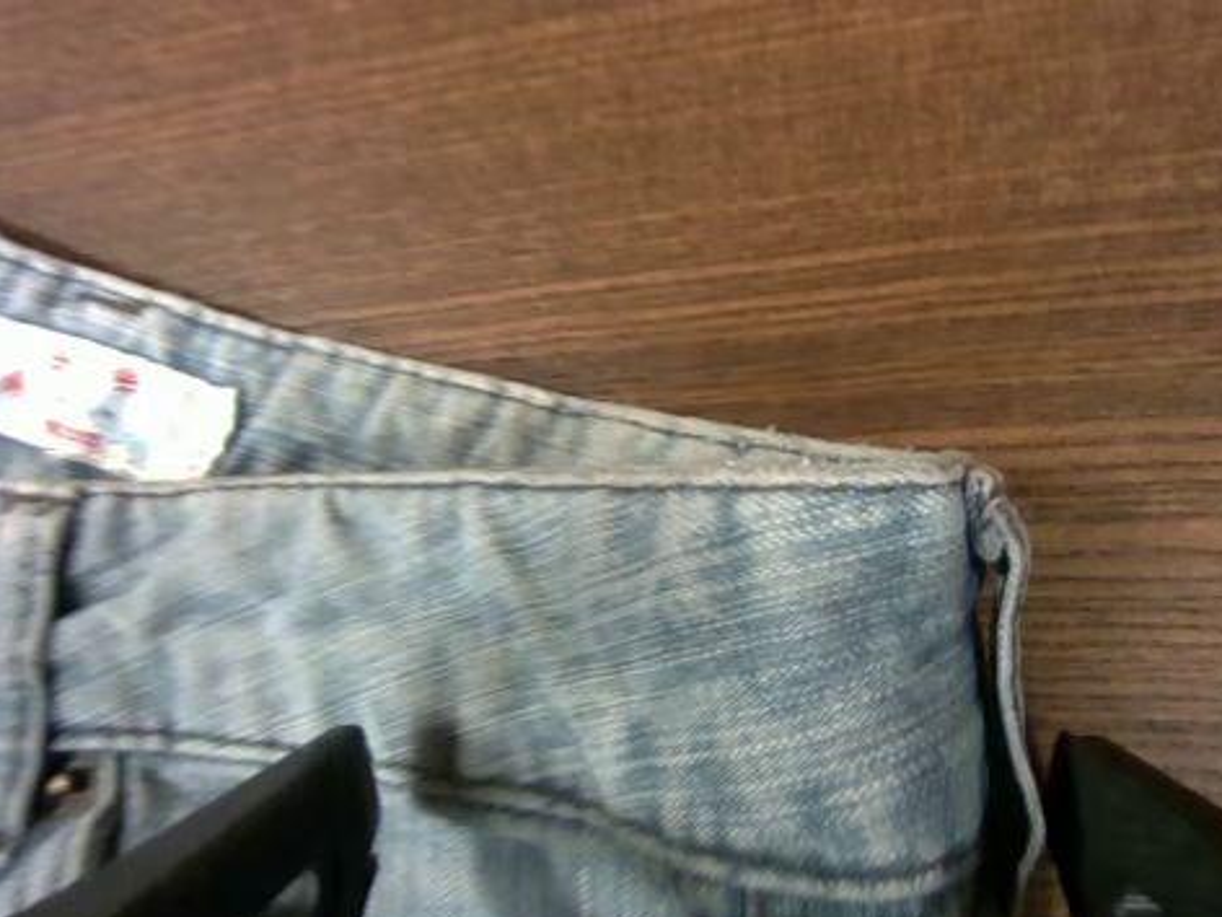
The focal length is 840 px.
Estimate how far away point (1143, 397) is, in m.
0.11
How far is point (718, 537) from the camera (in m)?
0.09
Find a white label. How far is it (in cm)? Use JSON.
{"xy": [112, 413], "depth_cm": 12.7}
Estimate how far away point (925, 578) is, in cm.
8.8
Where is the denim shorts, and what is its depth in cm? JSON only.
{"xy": [620, 607], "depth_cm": 9.7}
